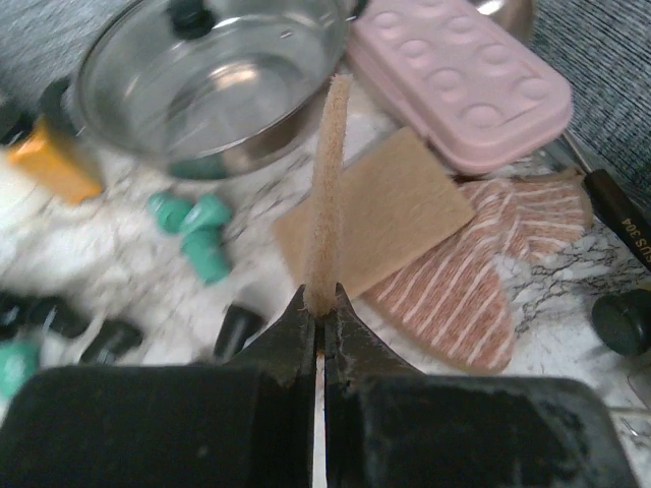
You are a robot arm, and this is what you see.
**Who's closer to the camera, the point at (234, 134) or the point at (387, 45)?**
point at (387, 45)

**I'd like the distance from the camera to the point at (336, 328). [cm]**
9.8

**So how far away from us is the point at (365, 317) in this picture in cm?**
31.9

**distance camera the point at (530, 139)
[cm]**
30.1

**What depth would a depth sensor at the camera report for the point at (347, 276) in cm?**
32.6

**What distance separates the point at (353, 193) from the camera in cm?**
33.3

